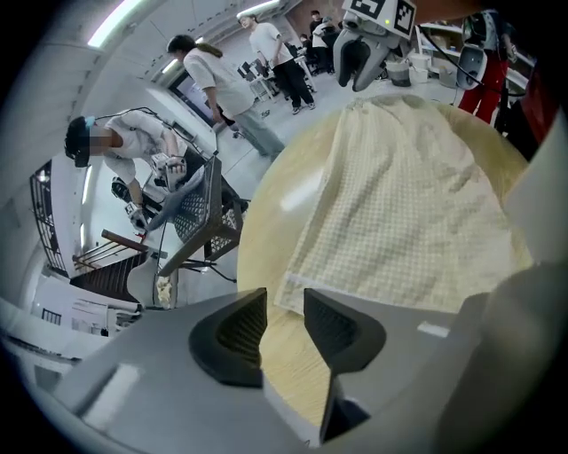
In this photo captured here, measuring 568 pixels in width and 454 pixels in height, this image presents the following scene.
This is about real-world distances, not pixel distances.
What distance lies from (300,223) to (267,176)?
5.80 inches

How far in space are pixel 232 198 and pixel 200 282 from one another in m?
1.168

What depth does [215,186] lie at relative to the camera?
0.612 meters

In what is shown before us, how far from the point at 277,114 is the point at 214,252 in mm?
2843

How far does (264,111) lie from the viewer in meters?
2.695

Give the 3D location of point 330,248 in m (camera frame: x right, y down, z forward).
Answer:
(0.057, 0.030, 0.152)

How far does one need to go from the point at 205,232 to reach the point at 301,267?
0.471 meters

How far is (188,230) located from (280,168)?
0.520 meters

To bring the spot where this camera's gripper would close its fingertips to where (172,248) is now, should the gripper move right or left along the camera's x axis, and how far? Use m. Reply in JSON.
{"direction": "left", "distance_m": 0.586}

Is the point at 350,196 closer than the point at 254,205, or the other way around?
the point at 350,196

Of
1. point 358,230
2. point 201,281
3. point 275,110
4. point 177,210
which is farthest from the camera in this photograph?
point 275,110

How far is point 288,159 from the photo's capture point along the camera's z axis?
266 millimetres

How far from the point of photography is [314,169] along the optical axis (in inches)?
8.56

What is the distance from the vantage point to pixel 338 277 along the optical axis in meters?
0.135

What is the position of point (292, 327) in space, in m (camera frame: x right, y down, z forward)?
(0.012, 0.126, 0.136)

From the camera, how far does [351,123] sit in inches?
8.04

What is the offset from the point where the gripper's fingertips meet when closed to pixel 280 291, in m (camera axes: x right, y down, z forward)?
(-0.010, 0.035, 0.051)

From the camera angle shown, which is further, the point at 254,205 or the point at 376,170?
the point at 254,205

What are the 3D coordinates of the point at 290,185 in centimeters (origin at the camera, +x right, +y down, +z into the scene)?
(1.4, -6.7, 23.2)

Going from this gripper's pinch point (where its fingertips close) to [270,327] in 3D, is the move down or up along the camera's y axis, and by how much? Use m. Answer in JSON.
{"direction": "down", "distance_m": 0.084}

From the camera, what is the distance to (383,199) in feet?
0.445

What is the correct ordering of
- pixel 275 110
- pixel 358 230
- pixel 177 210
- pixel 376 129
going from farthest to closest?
pixel 275 110, pixel 177 210, pixel 376 129, pixel 358 230

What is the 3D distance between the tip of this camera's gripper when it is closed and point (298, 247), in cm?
6.3

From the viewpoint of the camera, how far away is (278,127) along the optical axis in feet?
6.640

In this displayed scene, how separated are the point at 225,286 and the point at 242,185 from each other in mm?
1298

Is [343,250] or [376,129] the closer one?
[343,250]

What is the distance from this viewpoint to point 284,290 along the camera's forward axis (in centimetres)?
15.9
